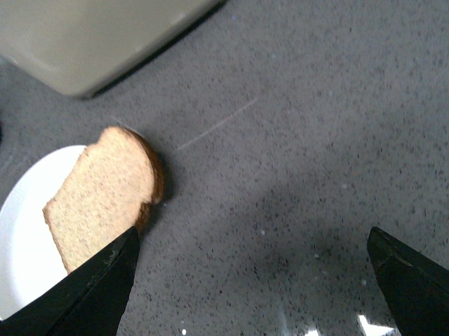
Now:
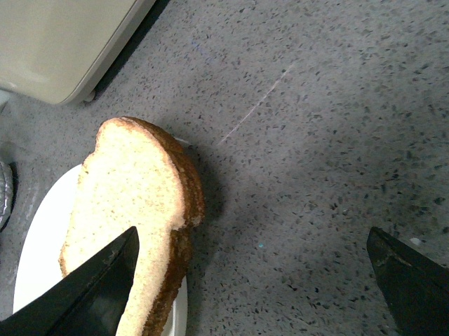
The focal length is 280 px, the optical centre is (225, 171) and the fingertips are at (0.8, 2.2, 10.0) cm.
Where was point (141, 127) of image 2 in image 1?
[135, 139]
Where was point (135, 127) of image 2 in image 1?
[131, 137]
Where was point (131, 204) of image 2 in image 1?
[117, 182]
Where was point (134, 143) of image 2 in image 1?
[128, 146]
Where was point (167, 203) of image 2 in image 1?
[142, 187]
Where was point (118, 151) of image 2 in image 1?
[114, 148]
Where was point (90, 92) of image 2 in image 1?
[92, 92]
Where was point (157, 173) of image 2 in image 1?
[139, 169]
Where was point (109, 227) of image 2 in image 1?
[96, 193]
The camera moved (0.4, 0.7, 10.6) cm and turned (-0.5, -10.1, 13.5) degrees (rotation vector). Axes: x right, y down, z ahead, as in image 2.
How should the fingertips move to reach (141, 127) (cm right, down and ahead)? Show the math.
In image 1: (135, 139)
Lens distortion: small
Corrected for the turn = (135, 139) rotated by (0.5, 10.1, -13.5) degrees = (182, 153)
Shift in x = 182 - 141 = 41 px
Pixels from centre = 182 - 225 = -43 px
Depth = (focal length * move right - pixels from centre * move ahead) / shift = (280 * 0.4 - (-43) * 10.6) / 41 = (112 - (-455.8)) / 41 = 567.8 / 41 = 13.8 cm
Right of the camera = (x - centre x) * depth / focal length = (141 - 225) * 13.8 / 280 = -4.1 cm
Down from the camera = (y - centre y) * depth / focal length = (127 - 171) * 13.8 / 280 = -2.2 cm
Offset = (right, down, depth) - fingertips = (-4.1, -2.2, 13.8) - (0.8, 2.2, 10.0) = (-4.9, -4.4, 3.8) cm
Between the fingers? no
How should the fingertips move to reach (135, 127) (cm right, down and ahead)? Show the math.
In image 1: (131, 137)
Lens distortion: small
Corrected for the turn = (131, 137) rotated by (0.5, 10.1, -13.5) degrees = (178, 152)
Shift in x = 178 - 135 = 43 px
Pixels from centre = 178 - 225 = -47 px
Depth = (focal length * move right - pixels from centre * move ahead) / shift = (280 * 0.4 - (-47) * 10.6) / 43 = (112 - (-498.2)) / 43 = 610.2 / 43 = 14.2 cm
Right of the camera = (x - centre x) * depth / focal length = (135 - 225) * 14.2 / 280 = -4.6 cm
Down from the camera = (y - centre y) * depth / focal length = (127 - 171) * 14.2 / 280 = -2.2 cm
Offset = (right, down, depth) - fingertips = (-4.6, -2.2, 14.2) - (0.8, 2.2, 10.0) = (-5.4, -4.4, 4.2) cm
Between the fingers? no
